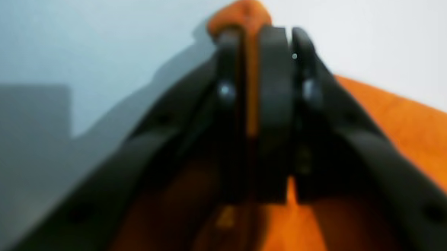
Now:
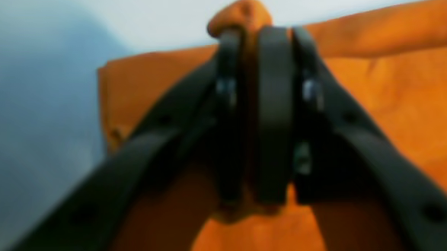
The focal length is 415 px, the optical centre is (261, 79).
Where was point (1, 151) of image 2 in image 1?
out of view
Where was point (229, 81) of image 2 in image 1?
on the gripper
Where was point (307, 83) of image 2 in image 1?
on the gripper
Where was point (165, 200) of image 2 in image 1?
on the gripper
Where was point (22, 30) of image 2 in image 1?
out of view
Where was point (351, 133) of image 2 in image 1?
on the gripper
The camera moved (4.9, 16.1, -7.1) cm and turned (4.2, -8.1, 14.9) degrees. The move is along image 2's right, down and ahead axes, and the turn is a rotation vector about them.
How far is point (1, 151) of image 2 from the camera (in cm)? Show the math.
Match in image 1: out of view, so can't triangulate
Estimated depth ~ 18.3 cm
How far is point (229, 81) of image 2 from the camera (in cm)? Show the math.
Match in image 1: it moves with the camera, so can't triangulate
Estimated depth ~ 9.4 cm
